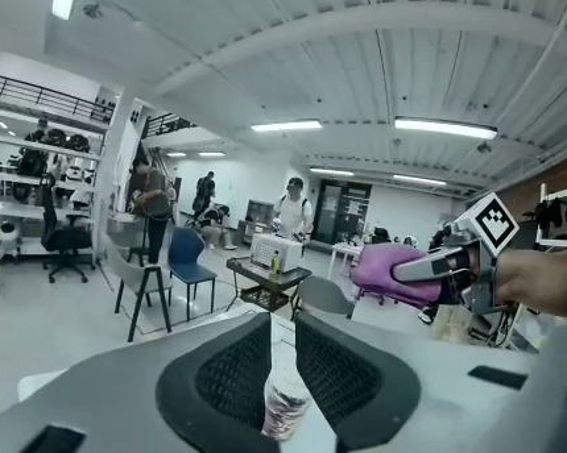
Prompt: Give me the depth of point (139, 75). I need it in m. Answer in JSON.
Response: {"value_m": 2.42}

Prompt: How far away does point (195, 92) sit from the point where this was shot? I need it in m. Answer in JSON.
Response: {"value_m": 3.06}

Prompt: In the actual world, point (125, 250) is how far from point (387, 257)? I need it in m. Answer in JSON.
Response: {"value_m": 2.00}

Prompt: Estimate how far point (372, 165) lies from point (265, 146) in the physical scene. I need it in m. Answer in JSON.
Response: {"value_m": 3.02}

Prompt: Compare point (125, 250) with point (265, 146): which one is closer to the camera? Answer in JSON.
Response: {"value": "point (125, 250)"}

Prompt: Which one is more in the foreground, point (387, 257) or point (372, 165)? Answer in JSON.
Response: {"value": "point (387, 257)"}

